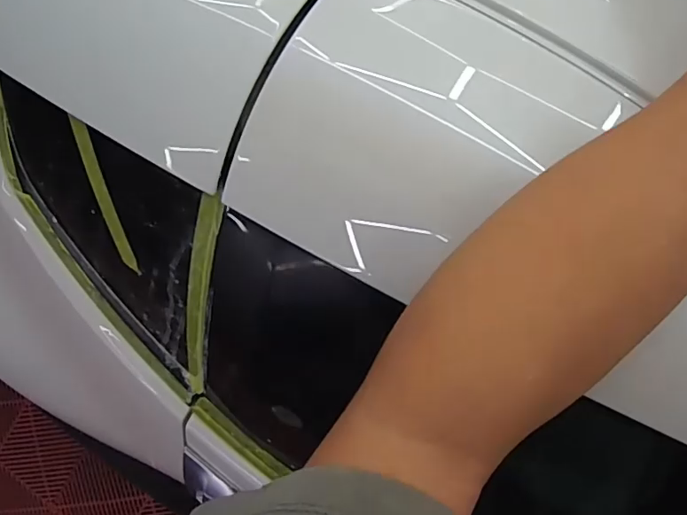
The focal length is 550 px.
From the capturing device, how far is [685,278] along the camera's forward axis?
0.161 meters

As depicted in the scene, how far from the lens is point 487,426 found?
0.525 ft

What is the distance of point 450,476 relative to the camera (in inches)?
6.17

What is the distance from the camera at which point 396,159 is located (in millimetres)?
350

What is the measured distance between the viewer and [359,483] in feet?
0.492

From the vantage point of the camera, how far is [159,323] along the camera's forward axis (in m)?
0.400

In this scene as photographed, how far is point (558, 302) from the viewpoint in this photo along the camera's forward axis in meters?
0.152
